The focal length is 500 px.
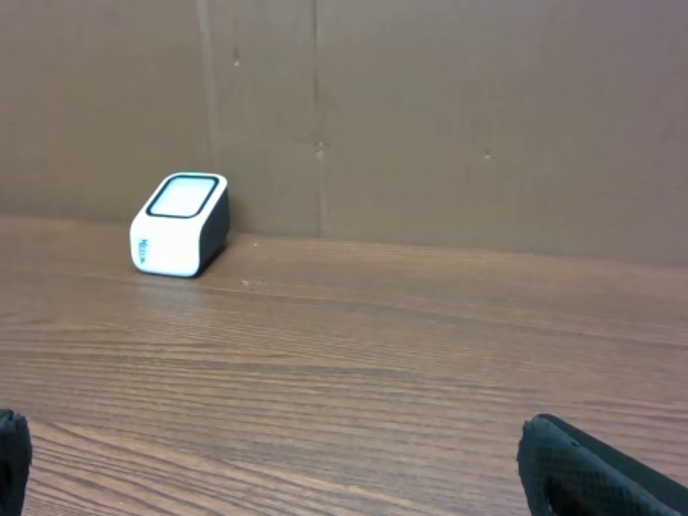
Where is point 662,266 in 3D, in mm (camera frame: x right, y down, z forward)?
(345, 9, 582)

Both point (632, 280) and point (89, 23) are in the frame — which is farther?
point (89, 23)

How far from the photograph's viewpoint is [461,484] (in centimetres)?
31.0

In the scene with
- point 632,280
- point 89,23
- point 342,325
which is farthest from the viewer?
point 89,23

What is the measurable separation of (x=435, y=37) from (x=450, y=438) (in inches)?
15.78

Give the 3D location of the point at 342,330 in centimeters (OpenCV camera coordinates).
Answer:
(-0.3, 6.7, 45.9)

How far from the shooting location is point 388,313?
48.6 centimetres

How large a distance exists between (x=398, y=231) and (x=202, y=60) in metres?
0.323

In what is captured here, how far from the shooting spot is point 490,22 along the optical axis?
51.6cm

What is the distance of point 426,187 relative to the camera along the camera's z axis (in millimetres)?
602

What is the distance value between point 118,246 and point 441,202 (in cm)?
42.0

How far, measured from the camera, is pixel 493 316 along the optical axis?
483 mm

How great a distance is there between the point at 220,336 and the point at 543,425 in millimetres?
385

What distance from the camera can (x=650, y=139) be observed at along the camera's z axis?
537 millimetres

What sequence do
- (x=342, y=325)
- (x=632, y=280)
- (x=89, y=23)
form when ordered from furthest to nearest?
(x=89, y=23)
(x=632, y=280)
(x=342, y=325)

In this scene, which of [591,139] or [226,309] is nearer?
[226,309]

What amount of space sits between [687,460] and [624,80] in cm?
35.8

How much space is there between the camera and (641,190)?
560 mm

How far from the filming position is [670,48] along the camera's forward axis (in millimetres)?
501

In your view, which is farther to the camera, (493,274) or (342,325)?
(493,274)

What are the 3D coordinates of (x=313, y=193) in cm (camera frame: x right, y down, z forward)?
(-4.1, -8.3, 63.4)

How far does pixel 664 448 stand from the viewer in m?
0.342

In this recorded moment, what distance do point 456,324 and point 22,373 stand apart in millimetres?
386
